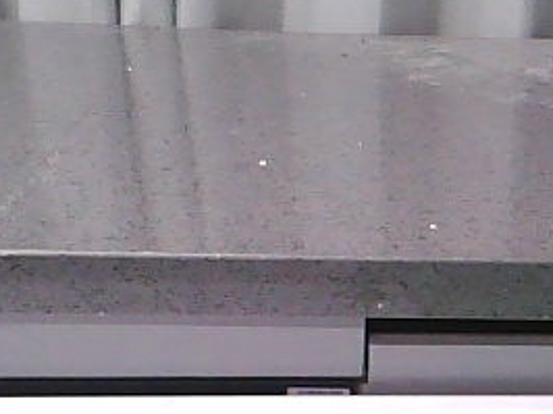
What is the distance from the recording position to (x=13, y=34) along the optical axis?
3.658ft

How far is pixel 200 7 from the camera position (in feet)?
3.802

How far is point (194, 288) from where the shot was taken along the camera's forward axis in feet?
1.950

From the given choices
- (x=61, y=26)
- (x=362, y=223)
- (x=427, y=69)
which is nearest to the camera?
(x=362, y=223)

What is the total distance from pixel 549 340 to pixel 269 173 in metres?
0.228

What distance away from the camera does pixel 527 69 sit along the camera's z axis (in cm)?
100.7

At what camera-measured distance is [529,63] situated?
1025mm

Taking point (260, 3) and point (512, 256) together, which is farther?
point (260, 3)

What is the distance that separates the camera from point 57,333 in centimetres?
61.4

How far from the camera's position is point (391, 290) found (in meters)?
0.589

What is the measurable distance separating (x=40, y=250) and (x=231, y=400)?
0.139 meters

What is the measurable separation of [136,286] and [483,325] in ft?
0.679

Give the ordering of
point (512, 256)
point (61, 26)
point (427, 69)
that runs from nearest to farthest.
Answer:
point (512, 256) → point (427, 69) → point (61, 26)

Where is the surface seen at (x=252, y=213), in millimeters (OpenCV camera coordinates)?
(-15, 4, 650)

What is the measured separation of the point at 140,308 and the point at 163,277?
25 millimetres

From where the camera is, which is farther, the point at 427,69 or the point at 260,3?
the point at 260,3

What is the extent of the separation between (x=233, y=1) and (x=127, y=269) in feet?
2.102

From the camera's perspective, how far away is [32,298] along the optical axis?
23.62 inches

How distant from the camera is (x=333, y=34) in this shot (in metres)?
1.149

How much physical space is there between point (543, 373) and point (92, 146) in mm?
364

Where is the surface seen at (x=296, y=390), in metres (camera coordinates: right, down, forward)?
(0.012, 0.112, 0.627)

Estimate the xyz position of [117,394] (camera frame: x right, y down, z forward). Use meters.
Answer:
(-0.095, 0.113, 0.630)

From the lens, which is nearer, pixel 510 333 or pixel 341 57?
pixel 510 333
